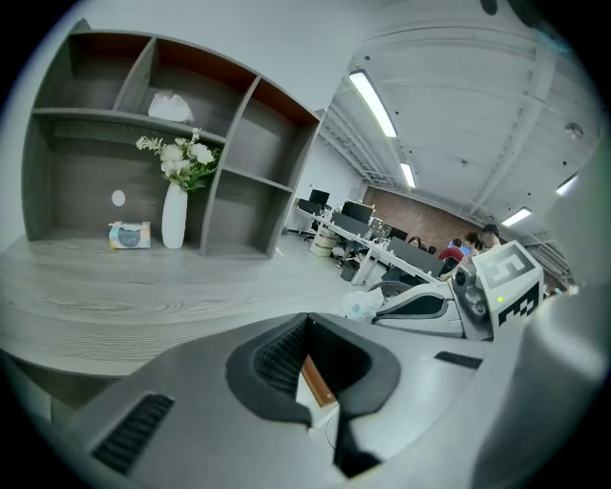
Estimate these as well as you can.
1. Depth to the surface at (372, 228), please. In m, please. No need to be exact.
2.3 metres
2. How distant is the surface at (416, 138) from the surface at (295, 232)? In m, please. No need to be exact.
3.5 metres
3. Work out how far the surface at (284, 169) is from the camera's viewpoint. In m, please. No need to be exact.
0.5 metres
4. quick q: the surface at (379, 265) under 2 metres from the cam?
no
5. What distance separates the surface at (316, 261) from the surface at (411, 257)? In m, please. No need to be exact.
1.6 metres
